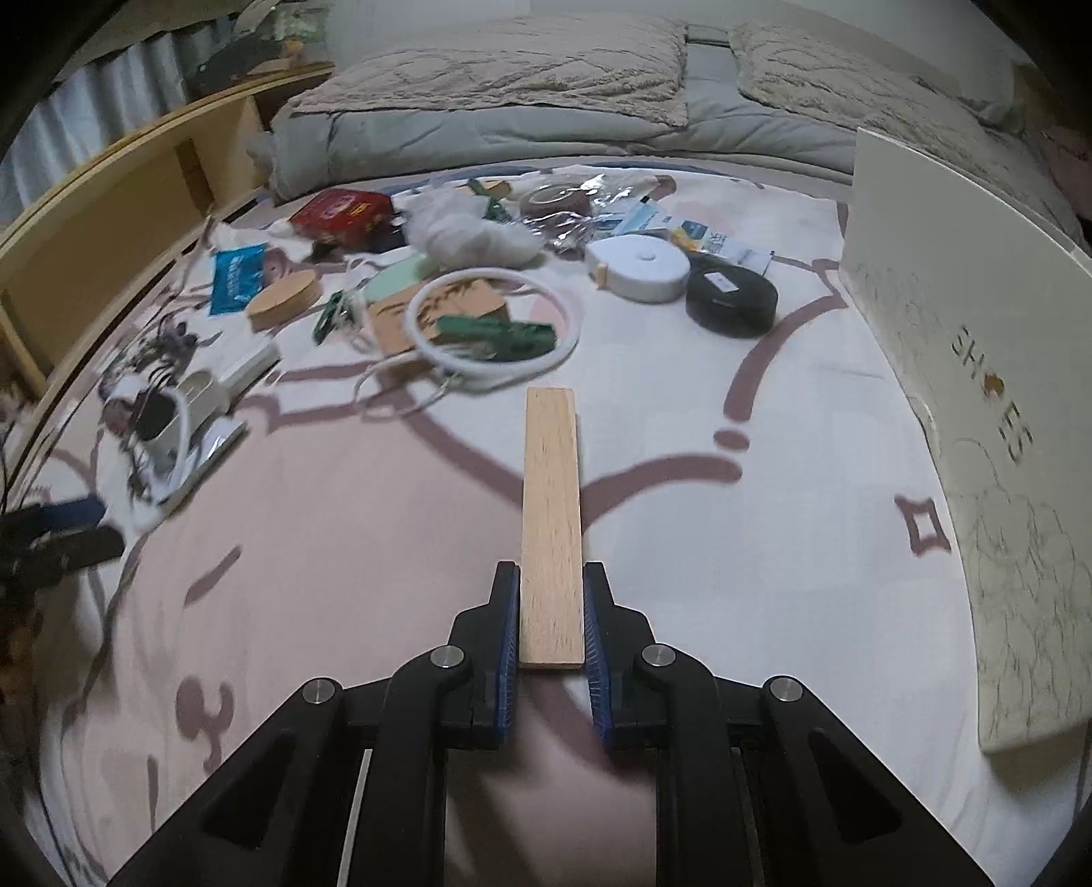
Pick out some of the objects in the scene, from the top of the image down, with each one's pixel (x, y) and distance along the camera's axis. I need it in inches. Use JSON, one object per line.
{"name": "red packet", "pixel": [348, 218], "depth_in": 10.7}
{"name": "white cotton ball", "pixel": [446, 224], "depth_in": 7.6}
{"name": "white tape measure", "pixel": [648, 269], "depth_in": 8.0}
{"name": "blue packet", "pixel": [238, 273], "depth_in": 10.8}
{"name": "black tape roll", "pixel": [723, 297], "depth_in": 7.1}
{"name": "brown cardboard piece", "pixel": [476, 297], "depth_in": 7.7}
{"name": "round wooden disc", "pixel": [284, 299], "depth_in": 9.7}
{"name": "dark green plastic object", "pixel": [506, 341], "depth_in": 6.9}

